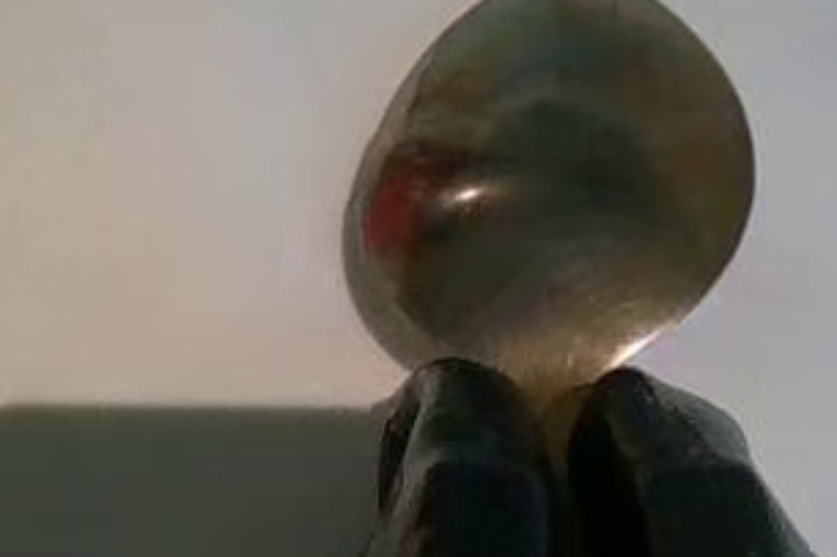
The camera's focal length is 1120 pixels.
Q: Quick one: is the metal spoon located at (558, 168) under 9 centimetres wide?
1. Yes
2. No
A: 1. Yes
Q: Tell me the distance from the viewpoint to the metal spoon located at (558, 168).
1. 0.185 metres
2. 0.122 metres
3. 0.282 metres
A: 2. 0.122 metres
